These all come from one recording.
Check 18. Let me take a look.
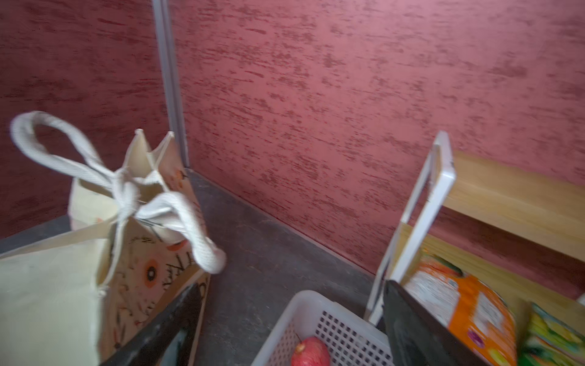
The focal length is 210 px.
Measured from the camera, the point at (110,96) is 23 inches away.
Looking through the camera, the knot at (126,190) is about 9 inches away.
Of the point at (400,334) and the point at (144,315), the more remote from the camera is the point at (144,315).
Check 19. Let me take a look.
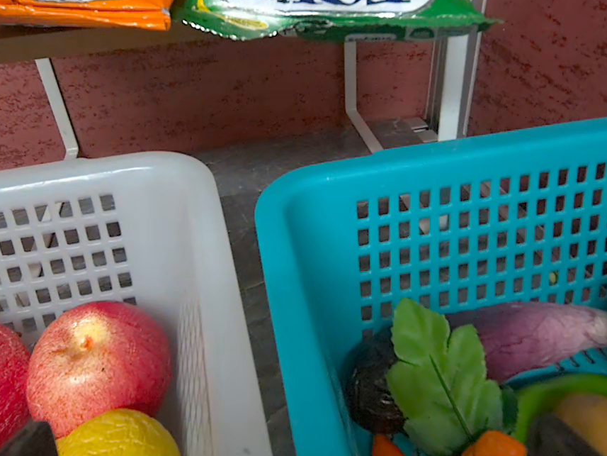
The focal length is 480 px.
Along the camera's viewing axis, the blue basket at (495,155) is 9 inches out.
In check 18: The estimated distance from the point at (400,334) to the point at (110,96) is 32 inches.
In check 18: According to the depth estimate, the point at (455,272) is 12 inches from the camera.
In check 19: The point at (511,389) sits 9 inches from the camera.
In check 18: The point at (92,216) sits 10 inches from the camera.
